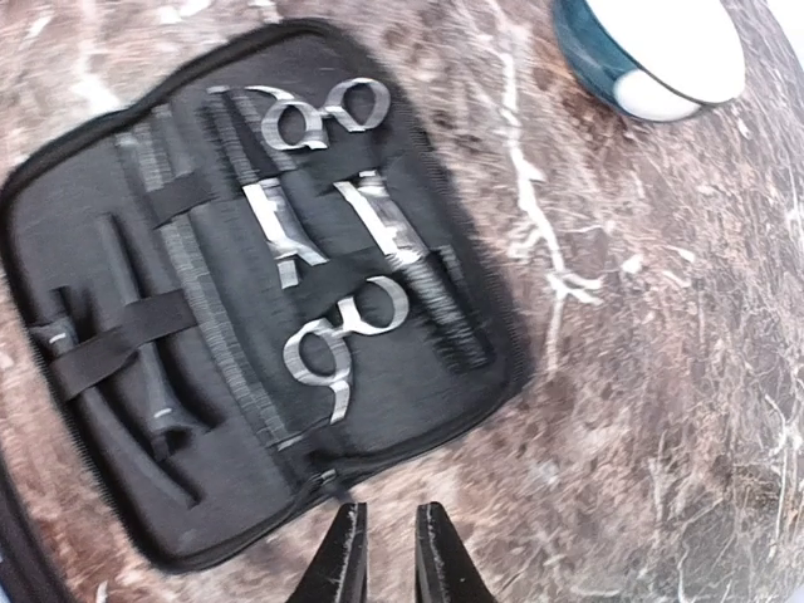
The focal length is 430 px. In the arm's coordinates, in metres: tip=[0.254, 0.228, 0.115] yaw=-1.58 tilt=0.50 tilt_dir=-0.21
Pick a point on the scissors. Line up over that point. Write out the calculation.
Scissors: pixel (337, 337)
Going straight down, the gripper lands at: (371, 427)
Error right in the image ~ -0.014 m
Error up in the image ~ 0.041 m
Image right, in the arm's axes = (cos(yaw), sin(yaw)) = (cos(-1.58), sin(-1.58)) = (-0.009, -1.000)
Image up, in the arm's axes = (-sin(yaw), cos(yaw)) = (1.000, -0.009)
Move = error right * image right + error up * image up = -0.014 * (-0.009, -1.000) + 0.041 * (1.000, -0.009) = (0.041, 0.014) m
Target = tip + move = (0.254, 0.228) + (0.041, 0.014) = (0.295, 0.242) m
Length of the move = sqrt(0.041**2 + 0.014**2) = 0.043 m
Lined up before the move (within 0.02 m)? 0.043 >= 0.02, so no
